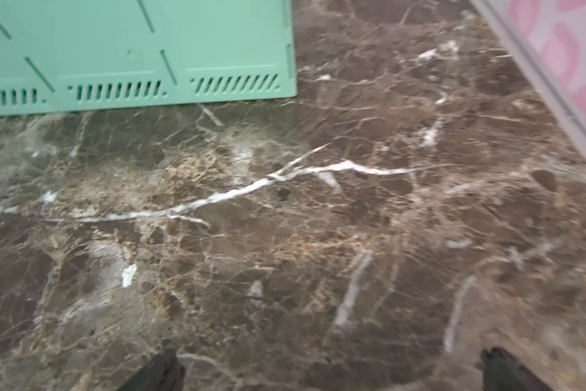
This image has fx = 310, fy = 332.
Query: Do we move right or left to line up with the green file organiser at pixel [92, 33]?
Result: Left
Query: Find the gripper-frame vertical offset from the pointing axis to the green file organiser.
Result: Up 84 millimeters
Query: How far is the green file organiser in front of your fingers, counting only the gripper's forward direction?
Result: 139 millimeters
